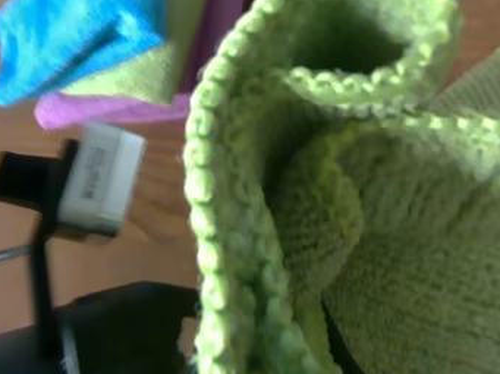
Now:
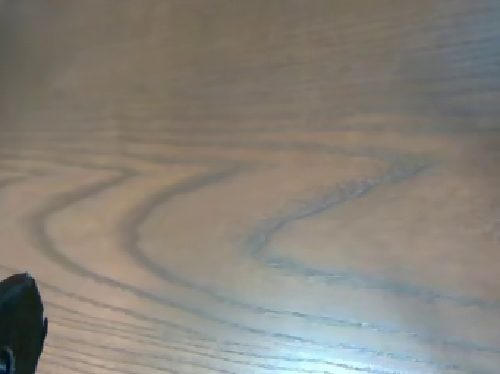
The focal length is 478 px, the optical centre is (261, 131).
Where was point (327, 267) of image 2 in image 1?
out of view
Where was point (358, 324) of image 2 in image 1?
out of view
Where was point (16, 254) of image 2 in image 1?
out of view
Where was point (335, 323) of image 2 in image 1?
out of view
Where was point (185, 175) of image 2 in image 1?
out of view
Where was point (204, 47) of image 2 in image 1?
out of view
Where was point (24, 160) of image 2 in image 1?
out of view
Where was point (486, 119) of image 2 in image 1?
out of view
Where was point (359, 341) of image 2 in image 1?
out of view
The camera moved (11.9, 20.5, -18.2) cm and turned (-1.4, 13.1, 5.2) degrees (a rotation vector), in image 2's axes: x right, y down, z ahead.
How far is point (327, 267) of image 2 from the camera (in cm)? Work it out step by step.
Same point in image 1: out of view, so can't triangulate
Depth: about 24.3 cm
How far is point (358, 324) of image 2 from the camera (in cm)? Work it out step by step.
Same point in image 1: out of view, so can't triangulate
Depth: about 22.9 cm
